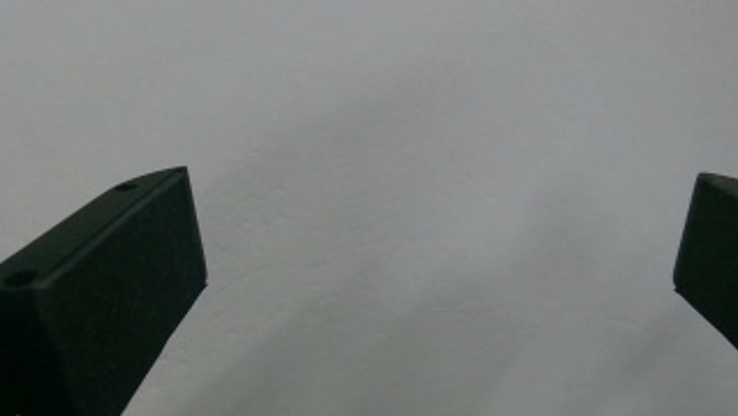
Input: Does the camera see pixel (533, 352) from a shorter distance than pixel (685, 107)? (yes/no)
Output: Yes.
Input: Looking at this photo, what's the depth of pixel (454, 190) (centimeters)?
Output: ~15.0 centimetres.
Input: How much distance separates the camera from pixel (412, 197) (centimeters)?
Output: ~15.0 centimetres.
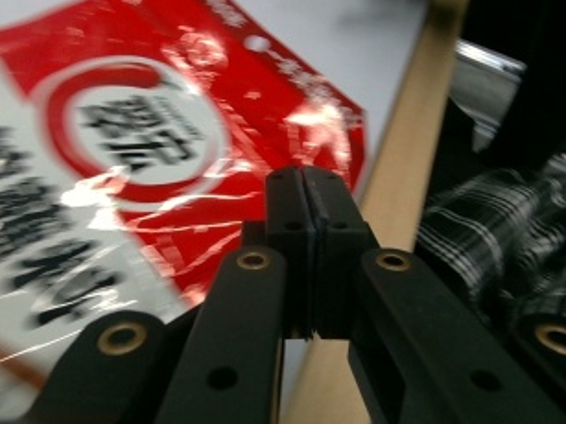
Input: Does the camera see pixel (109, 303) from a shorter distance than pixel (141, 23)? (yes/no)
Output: Yes.
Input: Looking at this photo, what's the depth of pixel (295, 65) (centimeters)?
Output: ~21.8 centimetres.
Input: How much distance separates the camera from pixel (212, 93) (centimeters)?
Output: ~19.2 centimetres.
